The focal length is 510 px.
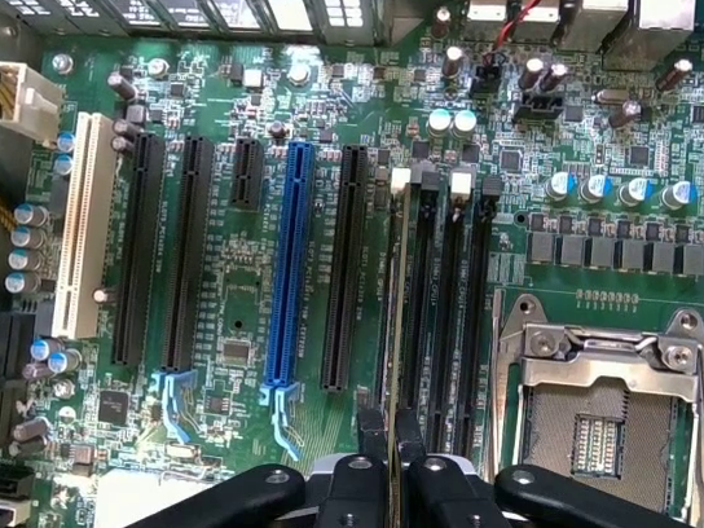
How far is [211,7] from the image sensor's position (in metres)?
0.186

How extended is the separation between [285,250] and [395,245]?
41 mm

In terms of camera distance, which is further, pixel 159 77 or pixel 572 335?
pixel 159 77

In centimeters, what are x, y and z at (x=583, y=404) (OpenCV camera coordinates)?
(8.2, 5.0, 17.8)

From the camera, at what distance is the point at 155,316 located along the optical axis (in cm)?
19.7

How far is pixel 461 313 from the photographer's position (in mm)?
186

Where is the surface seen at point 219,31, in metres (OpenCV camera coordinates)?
(-0.052, -0.091, 0.201)

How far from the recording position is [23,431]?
0.187 m

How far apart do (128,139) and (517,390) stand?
0.174 metres

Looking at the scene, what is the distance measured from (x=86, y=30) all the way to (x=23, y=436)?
0.162 meters

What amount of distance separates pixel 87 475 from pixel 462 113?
199mm

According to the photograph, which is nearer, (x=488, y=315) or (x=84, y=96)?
(x=488, y=315)

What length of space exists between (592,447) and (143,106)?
0.698 feet

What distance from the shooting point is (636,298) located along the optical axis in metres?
0.182

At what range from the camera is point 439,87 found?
196 millimetres

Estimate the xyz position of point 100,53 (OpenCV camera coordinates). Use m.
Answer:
(-0.103, -0.086, 0.209)

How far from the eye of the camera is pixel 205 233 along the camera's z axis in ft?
0.652

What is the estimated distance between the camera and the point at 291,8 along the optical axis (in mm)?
182

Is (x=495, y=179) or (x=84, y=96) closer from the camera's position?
(x=495, y=179)

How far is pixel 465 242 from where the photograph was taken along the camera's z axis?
18.8 cm

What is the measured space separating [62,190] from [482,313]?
170mm
